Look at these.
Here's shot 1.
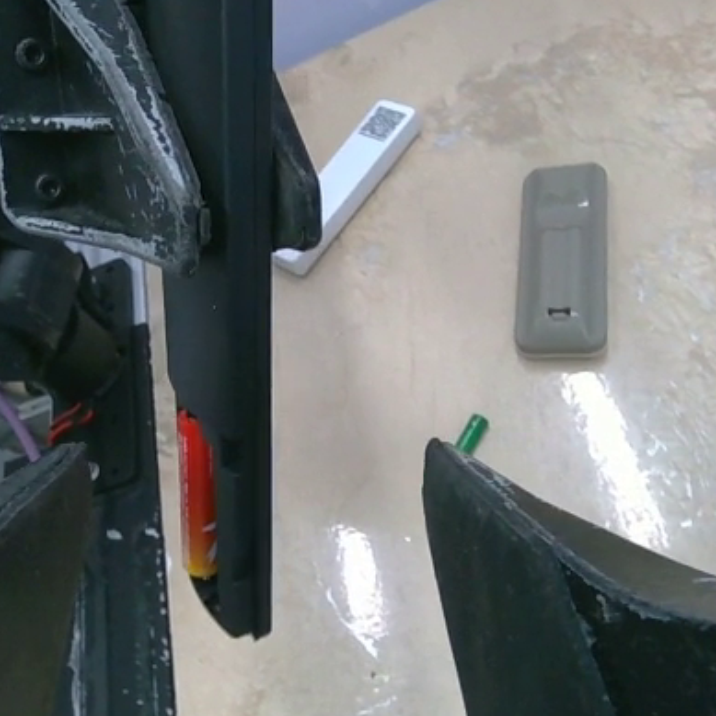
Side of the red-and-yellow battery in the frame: left.
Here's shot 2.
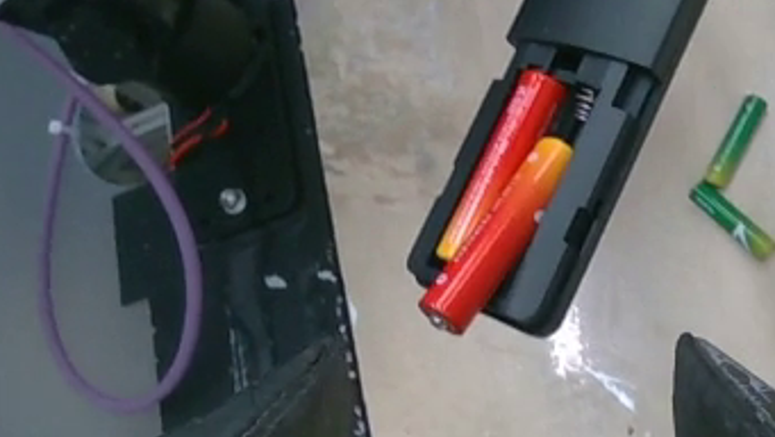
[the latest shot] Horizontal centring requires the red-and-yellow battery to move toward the left.
